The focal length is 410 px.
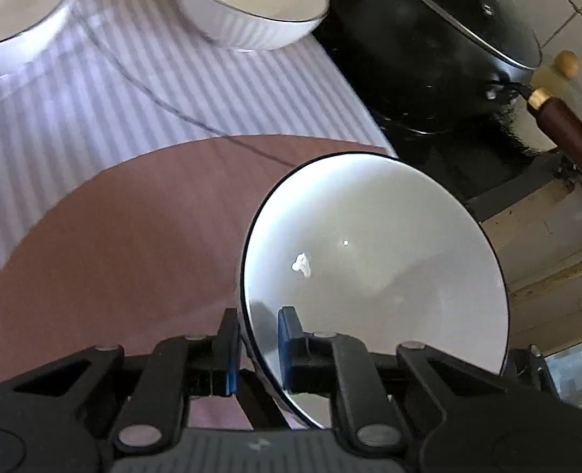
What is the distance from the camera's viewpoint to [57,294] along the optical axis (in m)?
0.18

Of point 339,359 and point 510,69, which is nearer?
point 339,359

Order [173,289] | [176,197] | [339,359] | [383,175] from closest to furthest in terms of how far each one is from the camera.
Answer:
[339,359]
[383,175]
[173,289]
[176,197]

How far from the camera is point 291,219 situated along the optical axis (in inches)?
6.31

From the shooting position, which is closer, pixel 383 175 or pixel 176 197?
pixel 383 175

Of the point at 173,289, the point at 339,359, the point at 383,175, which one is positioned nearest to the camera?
the point at 339,359

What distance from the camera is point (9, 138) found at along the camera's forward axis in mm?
196

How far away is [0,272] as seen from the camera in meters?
0.17

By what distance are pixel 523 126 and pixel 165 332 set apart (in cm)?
51.2

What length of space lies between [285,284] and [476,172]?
0.39 meters

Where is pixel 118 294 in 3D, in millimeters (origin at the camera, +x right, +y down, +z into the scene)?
(-89, 30, 196)

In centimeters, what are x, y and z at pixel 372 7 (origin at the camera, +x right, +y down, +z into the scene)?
(7.4, -19.5, 30.6)

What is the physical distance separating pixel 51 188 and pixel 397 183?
182mm

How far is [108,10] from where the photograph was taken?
0.864 ft

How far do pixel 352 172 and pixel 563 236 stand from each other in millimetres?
933

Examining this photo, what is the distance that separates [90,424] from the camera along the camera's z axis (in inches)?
2.57

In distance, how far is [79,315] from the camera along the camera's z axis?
0.599 feet

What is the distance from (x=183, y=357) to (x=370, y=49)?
0.33m

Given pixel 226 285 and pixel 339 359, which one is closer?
pixel 339 359

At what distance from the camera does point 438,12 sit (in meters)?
0.28

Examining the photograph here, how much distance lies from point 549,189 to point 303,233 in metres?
0.76

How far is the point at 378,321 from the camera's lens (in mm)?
181

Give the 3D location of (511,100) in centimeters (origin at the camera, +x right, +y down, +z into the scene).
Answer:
(21.0, -12.5, 32.8)
